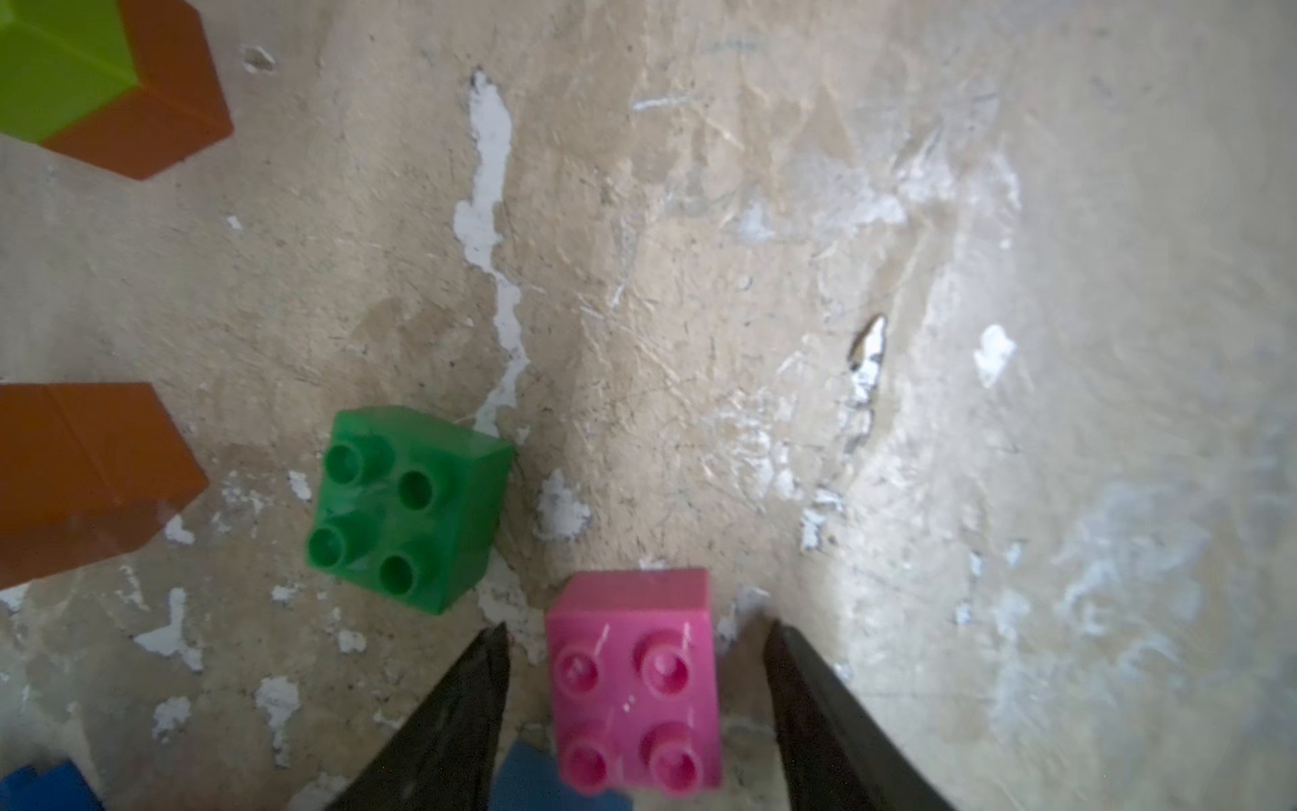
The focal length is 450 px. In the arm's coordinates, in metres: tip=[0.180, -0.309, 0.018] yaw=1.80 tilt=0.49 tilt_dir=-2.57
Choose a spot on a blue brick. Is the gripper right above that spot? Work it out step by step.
Blue brick: pixel (522, 776)
Spot straight below the gripper: (644, 654)
Error right in the picture ≈ -0.027 m
Error up in the picture ≈ -0.029 m
Picture right, in the arm's axes = (cos(yaw), sin(yaw)) = (cos(1.80), sin(1.80)) = (-0.227, 0.974)
Picture up, in the arm's axes = (-sin(yaw), cos(yaw)) = (-0.974, -0.227)
Move = error right * picture right + error up * picture up = -0.027 * (-0.227, 0.974) + (-0.029) * (-0.974, -0.227) = (0.034, -0.020) m
New position = tip + move = (0.180, -0.309) + (0.034, -0.020) = (0.214, -0.329) m
Distance to move = sqrt(0.034^2 + (-0.020)^2) = 0.039 m
Lined up (within 0.02 m)? 0.039 >= 0.02, so no
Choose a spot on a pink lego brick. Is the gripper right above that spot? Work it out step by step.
Pink lego brick: pixel (636, 678)
Spot straight below the gripper: (644, 654)
Error right in the picture ≈ 0.001 m
Error up in the picture ≈ 0.003 m
Picture right, in the arm's axes = (cos(yaw), sin(yaw)) = (cos(1.80), sin(1.80)) = (-0.227, 0.974)
Picture up, in the arm's axes = (-sin(yaw), cos(yaw)) = (-0.974, -0.227)
Move = error right * picture right + error up * picture up = 0.001 * (-0.227, 0.974) + 0.003 * (-0.974, -0.227) = (-0.003, 0.000) m
New position = tip + move = (0.180, -0.309) + (-0.003, 0.000) = (0.177, -0.309) m
Distance to move = sqrt((-0.003)^2 + 0.000^2) = 0.003 m
Lined up (within 0.02 m)? 0.003 < 0.02, so yes
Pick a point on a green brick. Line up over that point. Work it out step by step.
Green brick: pixel (407, 505)
Spot straight below the gripper: (644, 654)
Error right in the picture ≈ -0.043 m
Error up in the picture ≈ 0.032 m
Picture right, in the arm's axes = (cos(yaw), sin(yaw)) = (cos(1.80), sin(1.80)) = (-0.227, 0.974)
Picture up, in the arm's axes = (-sin(yaw), cos(yaw)) = (-0.974, -0.227)
Move = error right * picture right + error up * picture up = -0.043 * (-0.227, 0.974) + 0.032 * (-0.974, -0.227) = (-0.021, -0.049) m
New position = tip + move = (0.180, -0.309) + (-0.021, -0.049) = (0.159, -0.358) m
Distance to move = sqrt((-0.021)^2 + (-0.049)^2) = 0.053 m
Already lined up (within 0.02 m)? 0.053 >= 0.02, so no
